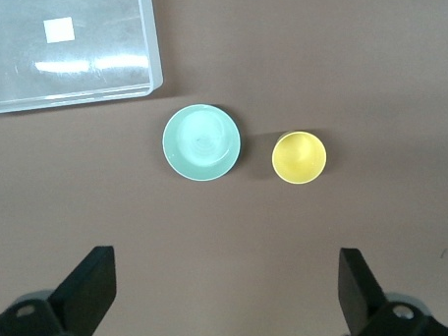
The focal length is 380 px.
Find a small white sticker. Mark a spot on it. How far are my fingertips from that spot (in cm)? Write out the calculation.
Where the fingertips would meet: at (226, 270), depth ≈ 16.4 cm
Small white sticker: at (58, 29), depth ≈ 60.8 cm
Ahead = object depth − fingertip depth = 60.8 − 16.4 = 44.4 cm
Right of the fingertips ≈ -29.8 cm
Down from the fingertips ≈ -21.8 cm
Distance = √(ahead² + right² + down²) = √(44.4² + (-29.8)² + (-21.8)²) = 57.7 cm
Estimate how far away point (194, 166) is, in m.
0.625
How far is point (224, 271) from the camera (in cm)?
65.9
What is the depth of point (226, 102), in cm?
62.1
